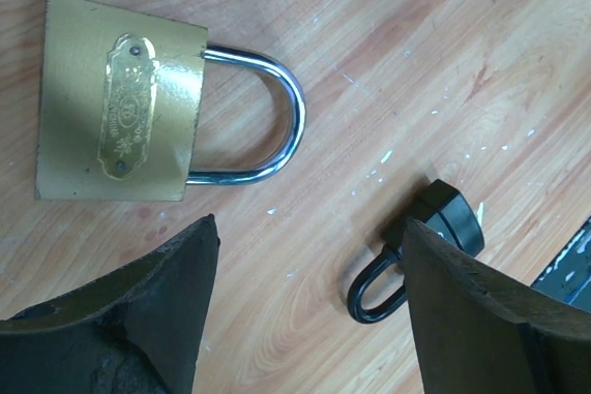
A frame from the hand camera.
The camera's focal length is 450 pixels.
(1) How wide must the gripper open to fit around the brass padlock in cm?
Solution: 6.5 centimetres.
(2) How long is the brass padlock please in cm?
Solution: 9.7 centimetres.
